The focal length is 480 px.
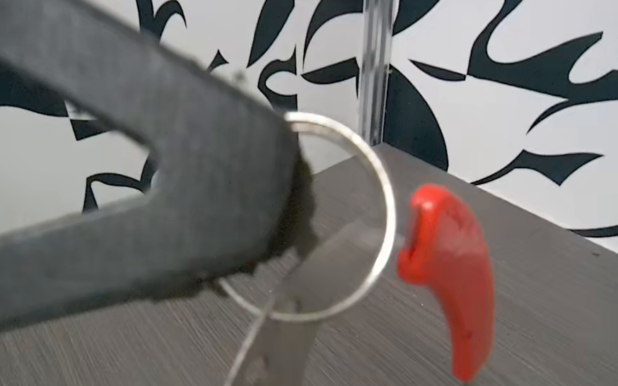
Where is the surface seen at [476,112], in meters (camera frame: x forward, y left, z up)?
(0.716, -0.230, 0.098)

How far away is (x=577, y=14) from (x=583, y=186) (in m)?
0.18

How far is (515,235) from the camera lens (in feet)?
2.01

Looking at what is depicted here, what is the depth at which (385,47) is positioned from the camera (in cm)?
80.3

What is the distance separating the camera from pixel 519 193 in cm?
68.9

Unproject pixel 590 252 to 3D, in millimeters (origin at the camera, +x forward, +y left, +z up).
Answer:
(580, -327, -70)

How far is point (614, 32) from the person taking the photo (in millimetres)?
567

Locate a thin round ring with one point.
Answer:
(358, 162)

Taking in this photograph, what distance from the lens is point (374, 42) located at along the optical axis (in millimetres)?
800

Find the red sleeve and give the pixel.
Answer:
(450, 288)

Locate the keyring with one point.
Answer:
[390,225]

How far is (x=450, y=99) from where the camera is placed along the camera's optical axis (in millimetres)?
745

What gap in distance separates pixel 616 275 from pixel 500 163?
0.703 ft

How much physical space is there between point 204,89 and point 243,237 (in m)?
0.02

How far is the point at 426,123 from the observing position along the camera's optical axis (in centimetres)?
78.6

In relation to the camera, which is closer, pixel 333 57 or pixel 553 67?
pixel 553 67

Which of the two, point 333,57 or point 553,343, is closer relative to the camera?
point 553,343

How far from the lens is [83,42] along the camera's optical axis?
2.06 inches

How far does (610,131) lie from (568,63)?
8.7 centimetres

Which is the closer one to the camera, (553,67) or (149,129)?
(149,129)
